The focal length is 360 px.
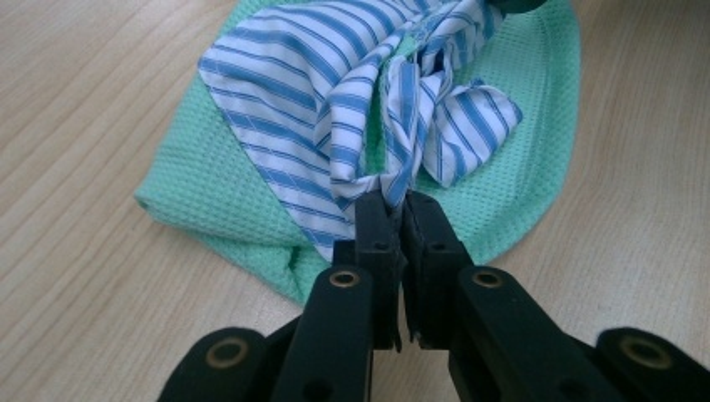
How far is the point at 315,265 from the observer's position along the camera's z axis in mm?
112

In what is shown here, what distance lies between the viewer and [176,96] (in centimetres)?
15.1

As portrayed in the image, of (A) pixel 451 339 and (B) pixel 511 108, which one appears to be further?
(B) pixel 511 108

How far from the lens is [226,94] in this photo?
126 mm

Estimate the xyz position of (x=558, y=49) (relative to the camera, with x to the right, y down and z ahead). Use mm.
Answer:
(89, -67, 158)

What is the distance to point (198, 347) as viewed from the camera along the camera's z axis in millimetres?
58

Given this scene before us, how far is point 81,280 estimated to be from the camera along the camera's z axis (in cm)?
12.3

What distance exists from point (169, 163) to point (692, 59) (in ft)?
0.74

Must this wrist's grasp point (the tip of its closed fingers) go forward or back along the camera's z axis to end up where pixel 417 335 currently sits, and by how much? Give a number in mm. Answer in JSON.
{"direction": "back", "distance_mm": 34}

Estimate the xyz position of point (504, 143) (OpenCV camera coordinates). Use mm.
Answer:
(60, -23, 146)

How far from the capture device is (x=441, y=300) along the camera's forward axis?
76 mm

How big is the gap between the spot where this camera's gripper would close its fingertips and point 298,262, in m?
0.03

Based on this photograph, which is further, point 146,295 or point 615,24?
point 615,24

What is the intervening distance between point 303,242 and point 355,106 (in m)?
0.04

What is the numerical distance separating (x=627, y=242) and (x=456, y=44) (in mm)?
96

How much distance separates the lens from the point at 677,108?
0.15 meters

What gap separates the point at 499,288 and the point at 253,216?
78 mm

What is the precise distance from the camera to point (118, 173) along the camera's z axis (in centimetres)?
13.8

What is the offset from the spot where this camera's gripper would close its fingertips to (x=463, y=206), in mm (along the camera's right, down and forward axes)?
(31, -5, 22)

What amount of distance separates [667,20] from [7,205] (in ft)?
0.96

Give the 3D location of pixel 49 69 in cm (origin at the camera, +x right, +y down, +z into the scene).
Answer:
(-13.1, -5.7, 15.5)

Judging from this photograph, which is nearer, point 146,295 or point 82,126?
point 146,295

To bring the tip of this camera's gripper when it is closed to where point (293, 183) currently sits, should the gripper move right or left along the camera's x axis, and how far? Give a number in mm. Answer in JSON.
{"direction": "left", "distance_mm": 29}

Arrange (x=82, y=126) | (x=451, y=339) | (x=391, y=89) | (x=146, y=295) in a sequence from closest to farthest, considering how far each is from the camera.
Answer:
(x=451, y=339), (x=391, y=89), (x=146, y=295), (x=82, y=126)

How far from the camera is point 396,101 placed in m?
0.10

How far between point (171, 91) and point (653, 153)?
0.659 feet

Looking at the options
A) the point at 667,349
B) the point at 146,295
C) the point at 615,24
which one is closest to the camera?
the point at 667,349
